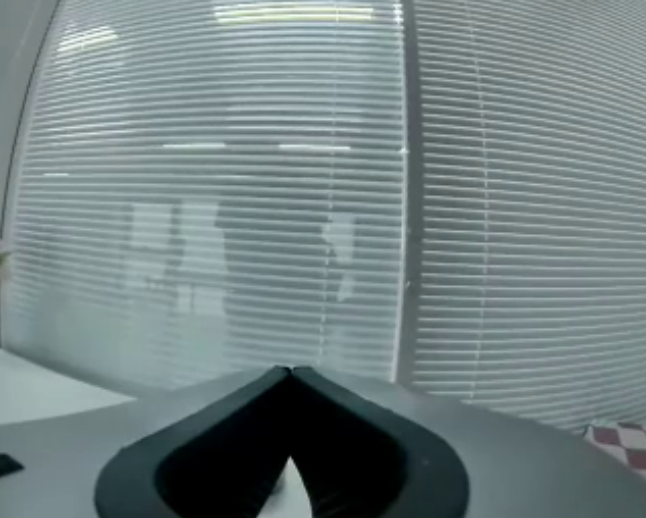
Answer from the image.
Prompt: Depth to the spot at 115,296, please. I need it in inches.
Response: That's 23.1 in.

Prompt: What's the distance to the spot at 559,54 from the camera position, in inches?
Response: The depth is 20.7 in.

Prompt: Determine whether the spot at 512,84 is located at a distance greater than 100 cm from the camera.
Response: nope

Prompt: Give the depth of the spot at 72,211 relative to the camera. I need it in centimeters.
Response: It's roughly 57.9 cm from the lens.

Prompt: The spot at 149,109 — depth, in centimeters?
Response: Maybe 55.8 cm.

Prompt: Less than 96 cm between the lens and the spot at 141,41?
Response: yep

